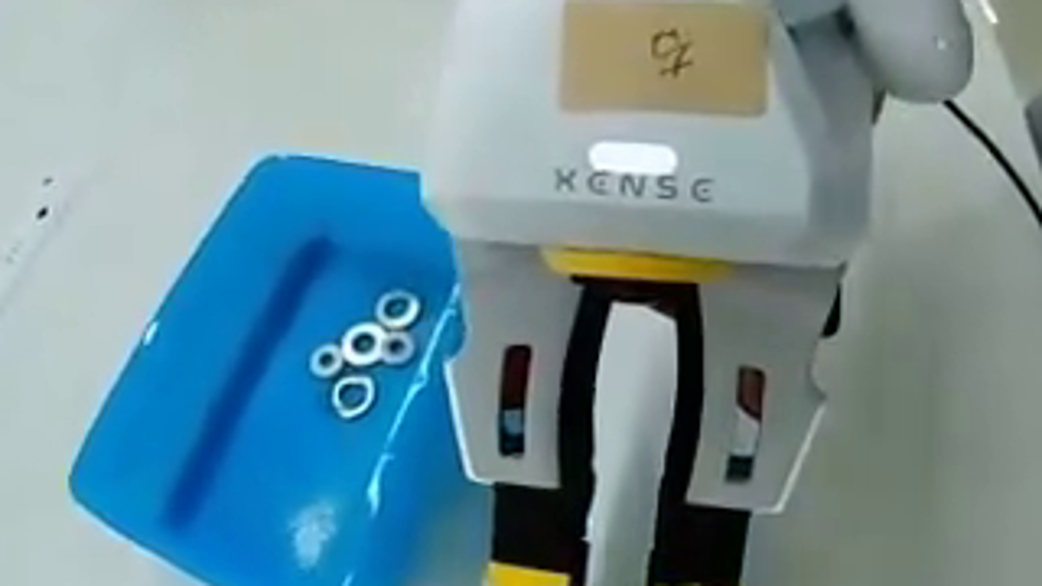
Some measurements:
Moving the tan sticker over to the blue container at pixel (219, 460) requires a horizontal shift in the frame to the left.
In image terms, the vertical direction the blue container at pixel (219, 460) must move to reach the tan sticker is up.
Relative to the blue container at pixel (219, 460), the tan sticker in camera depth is closer.
